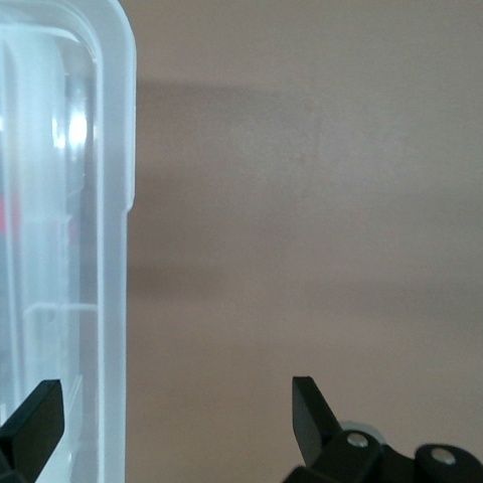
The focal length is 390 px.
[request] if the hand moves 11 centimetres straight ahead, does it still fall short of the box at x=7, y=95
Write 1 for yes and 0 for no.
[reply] 1
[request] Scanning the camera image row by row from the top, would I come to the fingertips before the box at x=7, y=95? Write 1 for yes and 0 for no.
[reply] 0
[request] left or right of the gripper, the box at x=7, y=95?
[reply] left
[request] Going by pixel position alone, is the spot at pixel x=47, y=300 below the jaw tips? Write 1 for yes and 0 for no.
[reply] 0
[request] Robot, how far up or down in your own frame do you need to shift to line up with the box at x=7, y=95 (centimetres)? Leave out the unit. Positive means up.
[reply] +15.7
